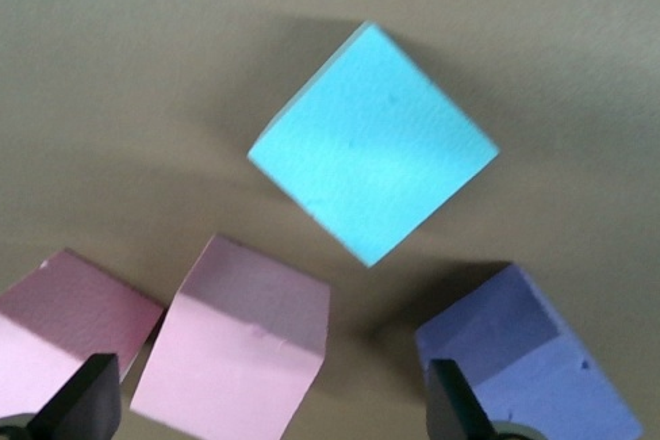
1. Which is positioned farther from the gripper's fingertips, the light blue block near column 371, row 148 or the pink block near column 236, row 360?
The light blue block.
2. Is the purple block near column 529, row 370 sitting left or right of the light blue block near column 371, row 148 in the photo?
Right.
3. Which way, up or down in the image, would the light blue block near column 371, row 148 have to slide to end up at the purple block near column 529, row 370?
Down.
